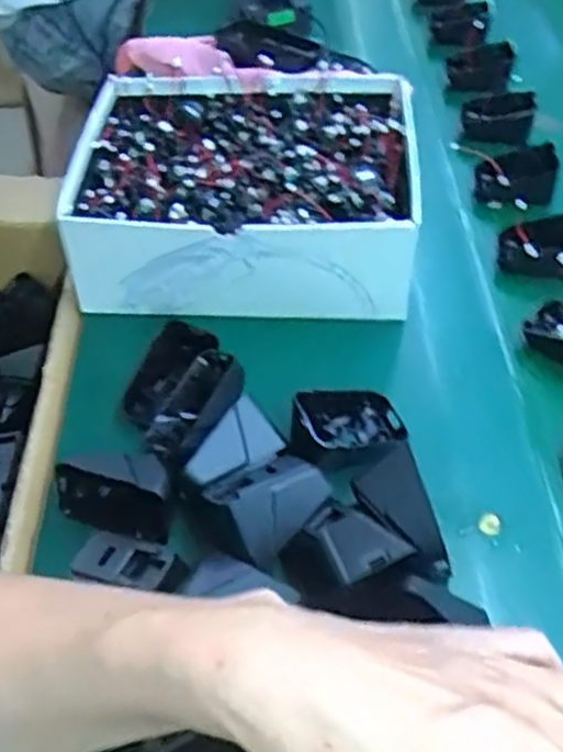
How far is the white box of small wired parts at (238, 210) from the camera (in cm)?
60.3
